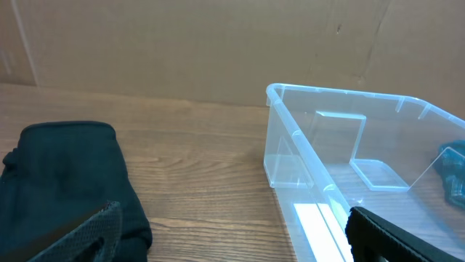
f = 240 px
- Must the end effector translate rightward to align with the black garment at 65,175? Return a boolean.
- false
- What distance along the pointing axis separates the jaws from the black garment at 65,175, in inches? A rough figure will do. Use a full sentence.
- In the gripper's forward direction, the gap from the tips to the black garment at 65,175 measures 6 inches.
